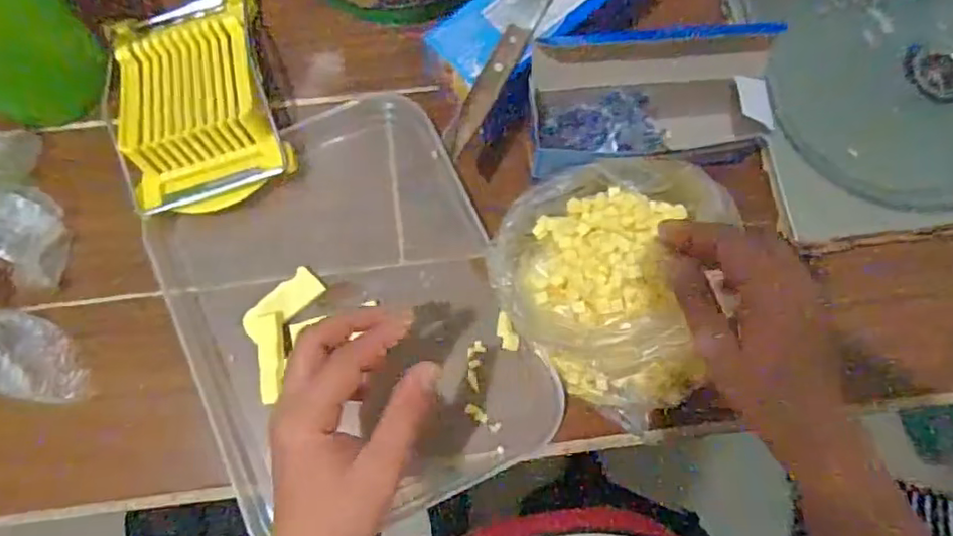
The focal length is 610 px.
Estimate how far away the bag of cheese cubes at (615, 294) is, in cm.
43.3
